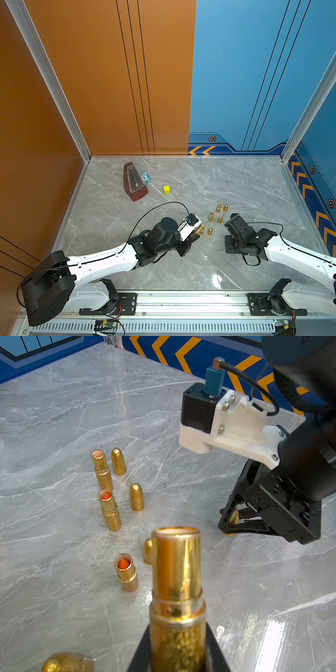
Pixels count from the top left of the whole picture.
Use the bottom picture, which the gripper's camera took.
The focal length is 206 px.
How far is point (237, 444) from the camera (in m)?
0.180
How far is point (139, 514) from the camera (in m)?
0.285
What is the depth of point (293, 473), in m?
0.172
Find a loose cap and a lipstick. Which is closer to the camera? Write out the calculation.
Loose cap: at (136, 496), depth ≈ 27.1 cm
Lipstick: at (176, 590), depth ≈ 6.3 cm
Compare the depths: 6.3 < 27.1
Closer: lipstick
